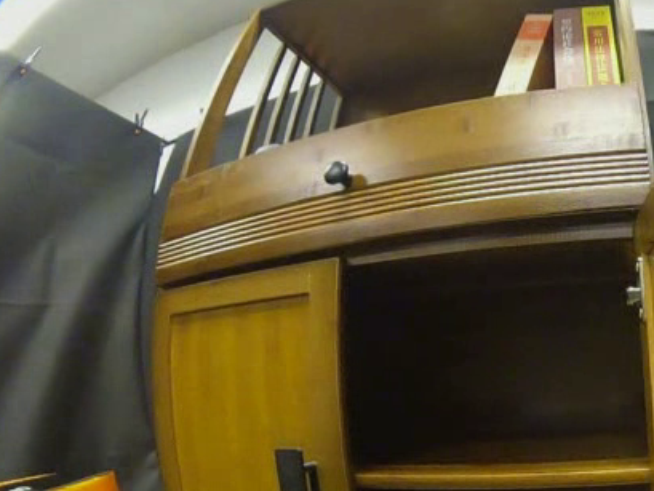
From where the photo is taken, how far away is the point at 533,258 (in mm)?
476

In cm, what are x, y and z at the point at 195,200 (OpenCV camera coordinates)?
(-18.2, -7.3, 67.3)

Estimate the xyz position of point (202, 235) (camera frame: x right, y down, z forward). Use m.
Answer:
(-0.161, -0.021, 0.638)

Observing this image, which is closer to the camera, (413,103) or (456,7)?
(456,7)

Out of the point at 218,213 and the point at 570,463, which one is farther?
the point at 218,213

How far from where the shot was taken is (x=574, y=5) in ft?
2.416

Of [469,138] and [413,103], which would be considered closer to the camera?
[469,138]

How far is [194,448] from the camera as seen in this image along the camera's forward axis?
0.569 meters

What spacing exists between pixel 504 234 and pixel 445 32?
2.110ft

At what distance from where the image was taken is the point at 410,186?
1.610ft

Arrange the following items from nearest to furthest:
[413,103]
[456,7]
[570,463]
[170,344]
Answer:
1. [570,463]
2. [170,344]
3. [456,7]
4. [413,103]

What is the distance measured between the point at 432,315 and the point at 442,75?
0.582 m

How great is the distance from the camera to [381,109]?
1088mm

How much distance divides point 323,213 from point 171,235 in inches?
9.90

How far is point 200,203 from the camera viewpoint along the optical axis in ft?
2.179

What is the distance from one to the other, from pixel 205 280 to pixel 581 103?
0.464m

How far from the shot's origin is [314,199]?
554mm

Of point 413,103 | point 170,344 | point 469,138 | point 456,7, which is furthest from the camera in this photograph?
point 413,103

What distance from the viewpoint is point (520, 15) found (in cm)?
80.1

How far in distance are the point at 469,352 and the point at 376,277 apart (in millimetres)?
319

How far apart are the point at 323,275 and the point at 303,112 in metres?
0.697

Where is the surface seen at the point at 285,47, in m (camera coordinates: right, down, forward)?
(-0.135, -0.441, 0.970)

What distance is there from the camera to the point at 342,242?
0.508 meters
